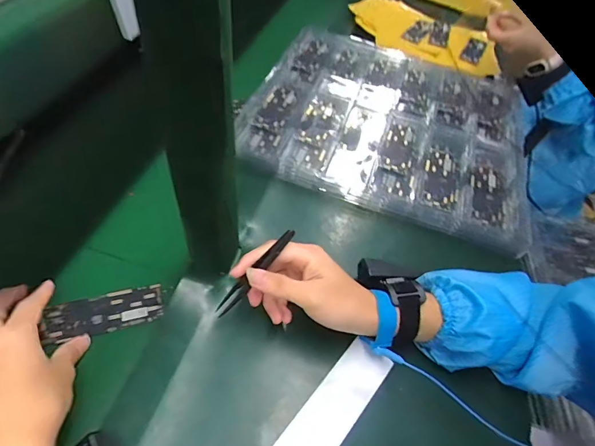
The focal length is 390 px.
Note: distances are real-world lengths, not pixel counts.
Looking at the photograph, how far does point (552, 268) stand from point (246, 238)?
0.556 meters

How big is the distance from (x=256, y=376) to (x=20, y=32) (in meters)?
0.771

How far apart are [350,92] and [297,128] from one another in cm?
13.9

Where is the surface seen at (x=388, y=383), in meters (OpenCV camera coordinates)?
(0.093, 0.164, 0.393)

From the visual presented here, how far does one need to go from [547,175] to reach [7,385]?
38.23 inches

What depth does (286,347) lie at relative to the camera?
405 millimetres

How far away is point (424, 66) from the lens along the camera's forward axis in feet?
2.531

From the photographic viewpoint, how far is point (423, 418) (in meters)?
0.382

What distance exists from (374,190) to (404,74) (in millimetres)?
327

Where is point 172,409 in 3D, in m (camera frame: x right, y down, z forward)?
(-0.115, 0.172, 0.356)

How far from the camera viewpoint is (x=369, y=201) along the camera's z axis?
1.742 ft

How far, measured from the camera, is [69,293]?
0.419 metres

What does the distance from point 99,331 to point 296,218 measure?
0.271m

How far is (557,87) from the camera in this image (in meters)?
0.834

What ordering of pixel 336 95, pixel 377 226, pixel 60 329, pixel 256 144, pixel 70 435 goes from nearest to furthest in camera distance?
1. pixel 70 435
2. pixel 60 329
3. pixel 377 226
4. pixel 256 144
5. pixel 336 95

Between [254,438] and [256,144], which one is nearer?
[254,438]

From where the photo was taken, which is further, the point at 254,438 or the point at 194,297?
the point at 194,297

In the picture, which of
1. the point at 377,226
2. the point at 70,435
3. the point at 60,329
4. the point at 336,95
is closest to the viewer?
the point at 70,435

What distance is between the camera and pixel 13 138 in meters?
0.543

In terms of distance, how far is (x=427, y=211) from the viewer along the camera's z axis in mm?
513

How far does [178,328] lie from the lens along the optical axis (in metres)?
0.405

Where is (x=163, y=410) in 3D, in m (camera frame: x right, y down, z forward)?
(-0.123, 0.172, 0.355)

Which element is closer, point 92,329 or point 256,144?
point 92,329
